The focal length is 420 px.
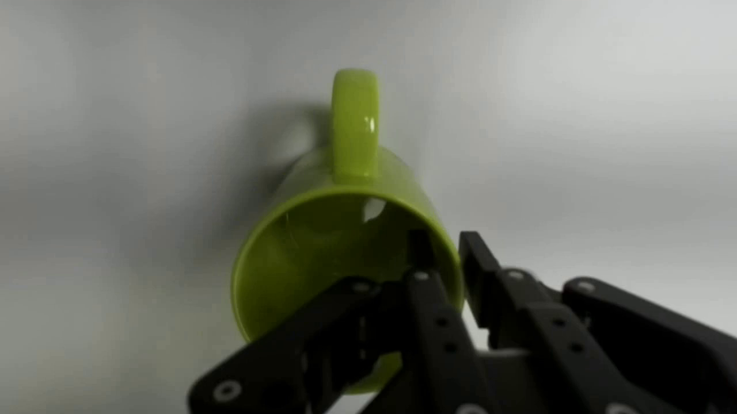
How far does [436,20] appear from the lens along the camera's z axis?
0.681 feet

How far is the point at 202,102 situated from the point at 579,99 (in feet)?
0.646

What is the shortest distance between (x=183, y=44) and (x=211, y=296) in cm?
14.4

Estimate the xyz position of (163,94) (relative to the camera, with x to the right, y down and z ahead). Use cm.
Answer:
(-10.6, -5.9, 21.7)

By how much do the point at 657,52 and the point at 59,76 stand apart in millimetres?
302

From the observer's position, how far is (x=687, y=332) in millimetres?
101

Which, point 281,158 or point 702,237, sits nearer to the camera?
point 281,158

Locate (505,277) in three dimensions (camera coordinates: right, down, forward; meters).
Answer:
(0.041, 0.021, 0.128)

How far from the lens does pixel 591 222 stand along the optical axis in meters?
0.248

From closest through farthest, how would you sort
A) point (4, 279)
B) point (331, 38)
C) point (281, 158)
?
point (331, 38) → point (281, 158) → point (4, 279)

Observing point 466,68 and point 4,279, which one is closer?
point 466,68

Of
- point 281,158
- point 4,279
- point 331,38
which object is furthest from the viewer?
point 4,279

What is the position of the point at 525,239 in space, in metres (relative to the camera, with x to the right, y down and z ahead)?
(0.092, 0.018, 0.251)

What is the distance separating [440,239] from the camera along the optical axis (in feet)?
0.494

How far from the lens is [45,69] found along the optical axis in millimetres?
211

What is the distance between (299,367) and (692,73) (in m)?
0.246

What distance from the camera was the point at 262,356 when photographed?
0.303 feet

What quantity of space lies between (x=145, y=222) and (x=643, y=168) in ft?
0.928

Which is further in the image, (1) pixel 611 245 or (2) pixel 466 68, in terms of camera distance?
(1) pixel 611 245

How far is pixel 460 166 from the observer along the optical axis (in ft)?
0.768

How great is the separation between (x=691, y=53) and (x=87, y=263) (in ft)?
1.151

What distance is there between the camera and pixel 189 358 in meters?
0.275

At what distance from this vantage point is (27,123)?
0.723ft
